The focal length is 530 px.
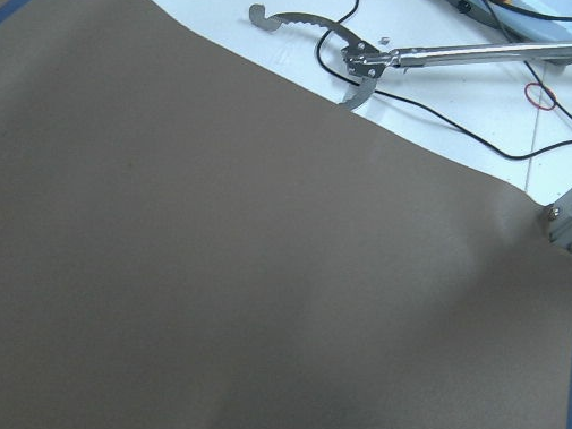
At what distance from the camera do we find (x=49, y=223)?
10.40 inches

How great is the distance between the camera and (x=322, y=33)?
1.850 feet

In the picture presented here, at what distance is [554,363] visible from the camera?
0.292 m

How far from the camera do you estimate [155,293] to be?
258 mm

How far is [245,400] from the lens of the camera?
0.788 ft

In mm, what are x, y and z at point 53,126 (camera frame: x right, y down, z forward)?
(-127, -49, 295)

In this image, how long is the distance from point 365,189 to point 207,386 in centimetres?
15.3

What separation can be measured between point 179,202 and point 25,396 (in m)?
0.118

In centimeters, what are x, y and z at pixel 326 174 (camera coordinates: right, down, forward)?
(2.5, -2.4, 32.4)

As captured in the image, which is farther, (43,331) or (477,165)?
(477,165)

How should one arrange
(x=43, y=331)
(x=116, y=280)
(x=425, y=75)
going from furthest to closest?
(x=425, y=75) → (x=116, y=280) → (x=43, y=331)

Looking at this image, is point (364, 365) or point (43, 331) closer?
point (43, 331)

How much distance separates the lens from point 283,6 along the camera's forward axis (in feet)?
1.890

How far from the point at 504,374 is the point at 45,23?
341mm

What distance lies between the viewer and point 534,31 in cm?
62.5

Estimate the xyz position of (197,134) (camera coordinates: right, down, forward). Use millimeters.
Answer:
(-53, -48, 317)

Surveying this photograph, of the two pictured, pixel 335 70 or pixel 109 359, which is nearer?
pixel 109 359

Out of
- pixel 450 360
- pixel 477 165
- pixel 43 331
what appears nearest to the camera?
pixel 43 331

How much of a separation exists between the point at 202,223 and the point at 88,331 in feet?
0.258

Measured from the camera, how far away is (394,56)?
52.7 centimetres

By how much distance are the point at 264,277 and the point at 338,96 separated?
291 millimetres

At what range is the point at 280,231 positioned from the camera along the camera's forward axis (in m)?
0.295

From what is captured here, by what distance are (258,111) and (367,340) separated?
15.9 cm
